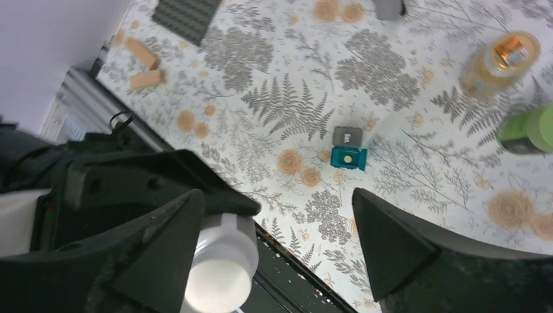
> is the green-lidded bottle left of the jaws
Yes or no?
No.
> How far in front of the tool tip does the green-lidded bottle sit along the gripper's pointing direction, ignoring sideways offset? Measure in cm.
Approx. 11.4 centimetres.
